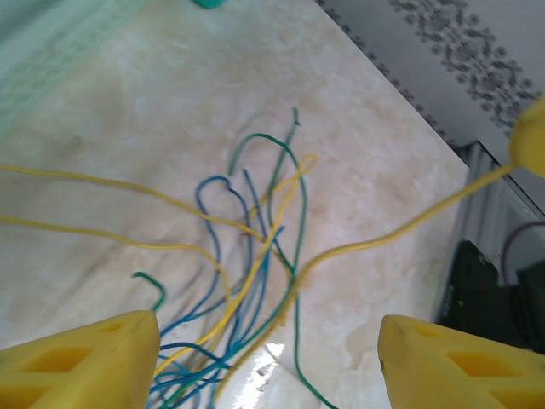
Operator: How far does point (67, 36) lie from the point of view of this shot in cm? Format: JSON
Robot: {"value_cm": 20.9}
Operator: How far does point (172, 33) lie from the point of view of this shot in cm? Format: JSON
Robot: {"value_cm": 31.8}
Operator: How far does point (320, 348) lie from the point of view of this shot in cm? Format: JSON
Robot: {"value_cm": 28.1}
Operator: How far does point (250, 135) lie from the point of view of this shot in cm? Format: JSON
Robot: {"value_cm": 32.2}
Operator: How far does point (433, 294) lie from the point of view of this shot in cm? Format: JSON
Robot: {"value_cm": 37.2}
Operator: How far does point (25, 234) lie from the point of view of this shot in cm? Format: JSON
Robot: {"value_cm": 20.8}
